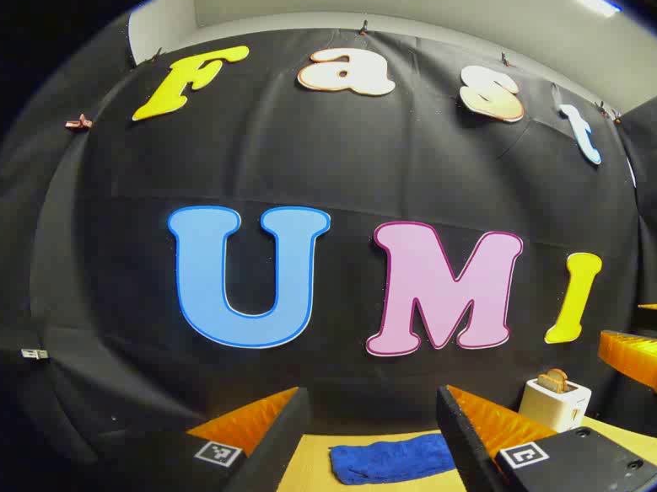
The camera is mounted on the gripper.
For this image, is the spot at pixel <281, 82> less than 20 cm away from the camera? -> No
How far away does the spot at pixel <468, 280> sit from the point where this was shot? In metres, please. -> Looks like 0.520 m.
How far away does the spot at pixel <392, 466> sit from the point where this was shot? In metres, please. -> Approximately 0.407 m.
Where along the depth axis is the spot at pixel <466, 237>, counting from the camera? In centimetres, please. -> It's roughly 52.4 cm from the lens.
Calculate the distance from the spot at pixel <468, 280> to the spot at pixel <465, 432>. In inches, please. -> Best guess: 20.1 in.
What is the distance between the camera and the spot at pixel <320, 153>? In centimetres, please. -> 54.4 cm.
